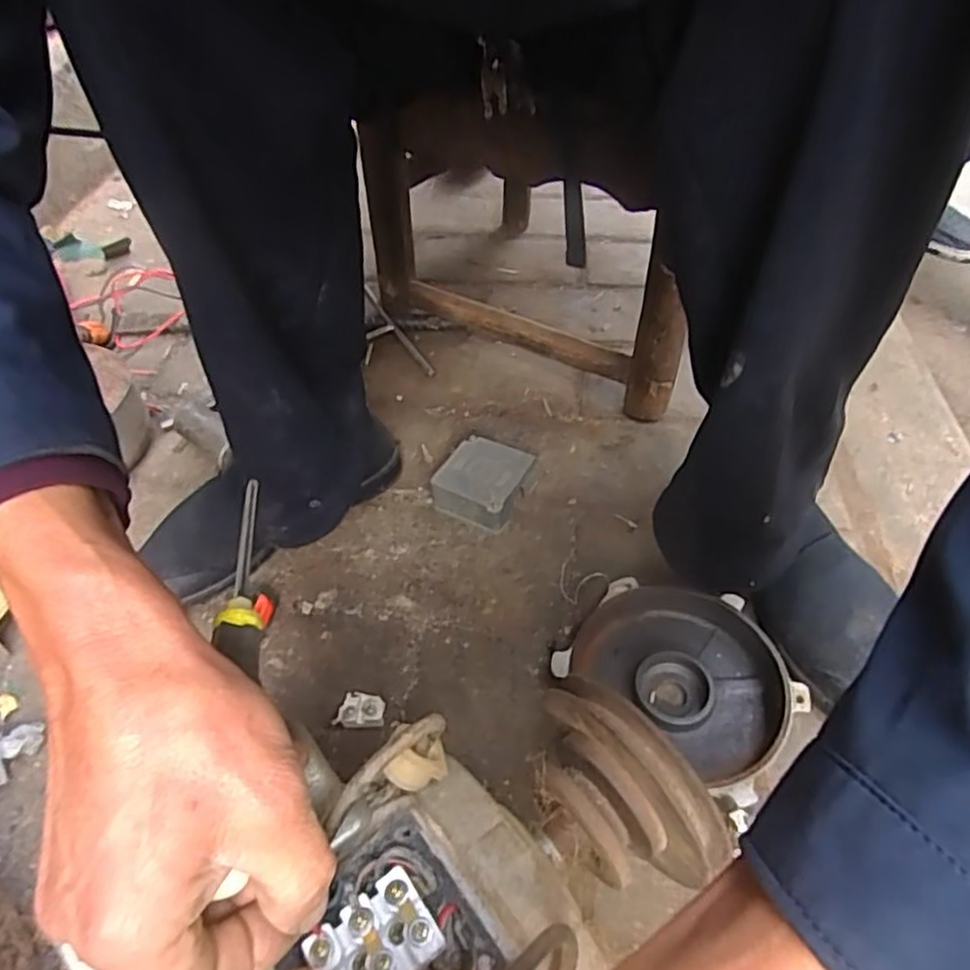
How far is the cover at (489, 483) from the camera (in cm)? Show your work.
Opposite edges: (430, 479), (511, 510)
Physical size ~ 8.0 cm
Size in pixels = sqrt((511 - 430)**2 + (510 - 479)**2) = 87 px
Focal length ~ 670 px
Distance = focal length * physical size / size in pixels = 670 * 8.0 / 87 = 61.6 cm
